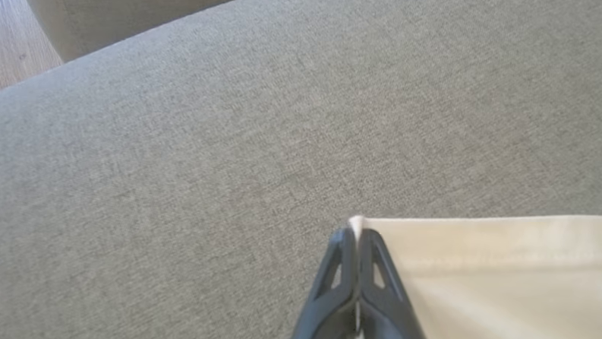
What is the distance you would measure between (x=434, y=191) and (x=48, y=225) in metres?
0.137

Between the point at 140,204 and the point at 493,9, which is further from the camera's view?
the point at 493,9

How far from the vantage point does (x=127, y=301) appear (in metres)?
0.124

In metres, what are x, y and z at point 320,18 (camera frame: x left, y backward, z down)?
(-0.009, -0.171, -0.066)

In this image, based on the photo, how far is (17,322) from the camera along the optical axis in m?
0.126

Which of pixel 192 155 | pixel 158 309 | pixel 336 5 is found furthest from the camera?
pixel 336 5

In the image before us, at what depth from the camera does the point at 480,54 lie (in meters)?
0.150

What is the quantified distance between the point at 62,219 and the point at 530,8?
20.8 cm

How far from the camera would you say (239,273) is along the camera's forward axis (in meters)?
0.123

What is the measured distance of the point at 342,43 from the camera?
6.35 inches

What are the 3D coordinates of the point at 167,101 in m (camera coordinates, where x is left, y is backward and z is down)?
(0.052, -0.160, -0.027)

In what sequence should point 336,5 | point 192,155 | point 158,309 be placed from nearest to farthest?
point 158,309 < point 192,155 < point 336,5

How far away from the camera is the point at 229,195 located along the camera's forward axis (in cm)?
13.6

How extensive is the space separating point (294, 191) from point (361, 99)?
0.046m

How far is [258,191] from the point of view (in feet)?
0.442

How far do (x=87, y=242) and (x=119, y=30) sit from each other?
0.738 ft

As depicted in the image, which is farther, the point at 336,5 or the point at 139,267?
the point at 336,5

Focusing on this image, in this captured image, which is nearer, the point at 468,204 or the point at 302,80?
the point at 468,204

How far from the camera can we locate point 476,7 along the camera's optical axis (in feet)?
0.533

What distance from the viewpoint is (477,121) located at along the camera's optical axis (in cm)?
13.7

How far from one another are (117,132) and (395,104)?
108mm

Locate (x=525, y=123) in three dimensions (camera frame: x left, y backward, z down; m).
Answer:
(-0.086, -0.134, -0.018)
